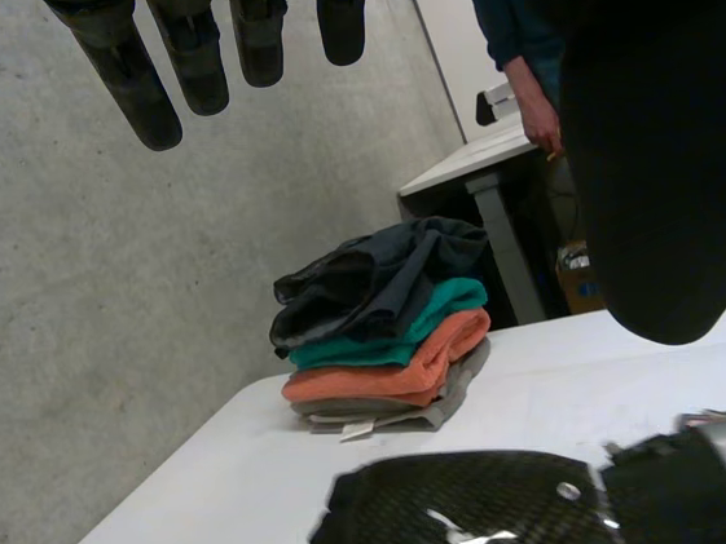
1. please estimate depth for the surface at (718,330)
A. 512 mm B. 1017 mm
A.
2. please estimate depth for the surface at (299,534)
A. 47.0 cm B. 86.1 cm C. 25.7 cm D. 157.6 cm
A.
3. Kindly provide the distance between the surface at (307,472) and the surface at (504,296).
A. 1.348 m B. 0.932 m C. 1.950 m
A.
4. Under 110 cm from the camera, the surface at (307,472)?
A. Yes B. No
A.
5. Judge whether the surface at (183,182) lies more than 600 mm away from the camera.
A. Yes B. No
A.
